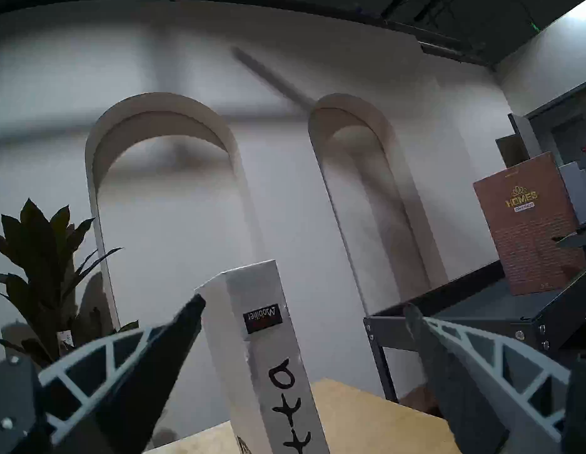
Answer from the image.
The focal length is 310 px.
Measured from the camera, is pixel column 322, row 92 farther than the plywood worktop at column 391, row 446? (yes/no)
Yes
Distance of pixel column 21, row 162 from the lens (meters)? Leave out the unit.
1.291
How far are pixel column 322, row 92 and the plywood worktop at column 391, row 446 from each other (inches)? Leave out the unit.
85.6
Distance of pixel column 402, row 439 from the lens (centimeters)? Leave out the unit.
36.4
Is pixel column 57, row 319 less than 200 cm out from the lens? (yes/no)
Yes
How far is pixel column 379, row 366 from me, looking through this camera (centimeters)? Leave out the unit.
60.9
